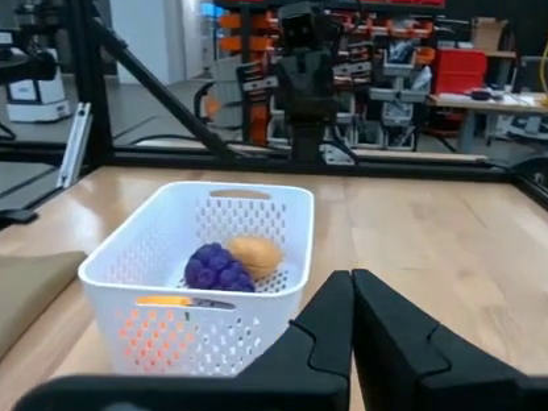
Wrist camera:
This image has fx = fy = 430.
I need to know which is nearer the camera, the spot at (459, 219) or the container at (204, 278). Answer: container at (204, 278)
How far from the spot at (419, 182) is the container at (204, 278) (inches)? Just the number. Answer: 18.6
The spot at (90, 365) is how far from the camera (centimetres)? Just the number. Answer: 31.8
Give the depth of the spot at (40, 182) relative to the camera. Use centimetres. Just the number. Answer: 294.9
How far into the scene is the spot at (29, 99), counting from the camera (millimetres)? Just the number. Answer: 3832
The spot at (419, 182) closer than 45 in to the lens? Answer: yes
